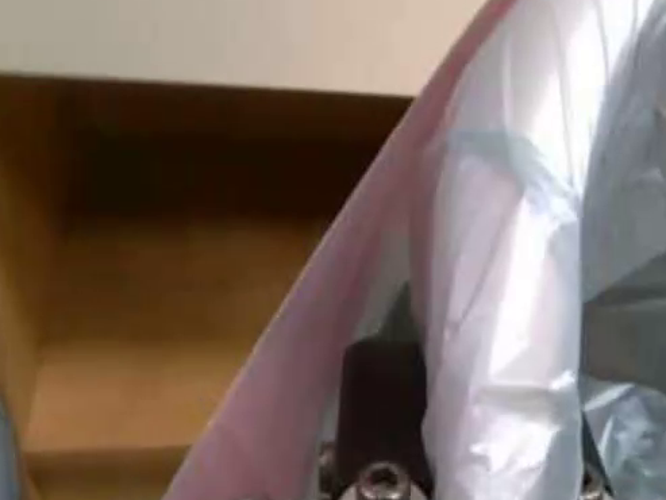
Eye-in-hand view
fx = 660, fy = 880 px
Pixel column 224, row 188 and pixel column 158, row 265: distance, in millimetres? 96 millimeters.
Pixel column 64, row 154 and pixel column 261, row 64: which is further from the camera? Pixel column 64, row 154.
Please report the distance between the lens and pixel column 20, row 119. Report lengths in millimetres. 427 millimeters.
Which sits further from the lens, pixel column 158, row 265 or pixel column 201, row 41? Pixel column 158, row 265.
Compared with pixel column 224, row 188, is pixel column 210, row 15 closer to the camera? Yes.
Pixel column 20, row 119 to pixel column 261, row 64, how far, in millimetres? 205 millimeters.
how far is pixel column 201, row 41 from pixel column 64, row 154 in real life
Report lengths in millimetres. 305 millimeters.
